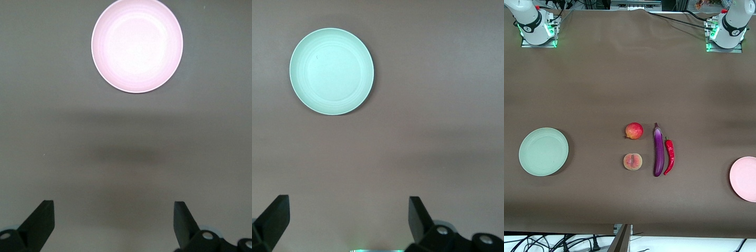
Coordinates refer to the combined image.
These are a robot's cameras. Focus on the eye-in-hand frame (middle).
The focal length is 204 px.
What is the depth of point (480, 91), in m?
0.568
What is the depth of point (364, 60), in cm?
54.8
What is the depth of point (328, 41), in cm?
54.2
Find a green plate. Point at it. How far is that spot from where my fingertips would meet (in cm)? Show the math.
Where the fingertips would meet: pixel (351, 200), depth ~ 16.4 cm
Green plate: pixel (332, 71), depth ~ 56.1 cm
Ahead = object depth - fingertip depth = 56.1 - 16.4 = 39.7 cm
Right of the fingertips ~ -7.9 cm
Down from the fingertips ~ -21.4 cm
Total distance = sqrt(ahead**2 + right**2 + down**2) = sqrt(39.7**2 + (-7.9)**2 + (-21.4)**2) = 45.8 cm
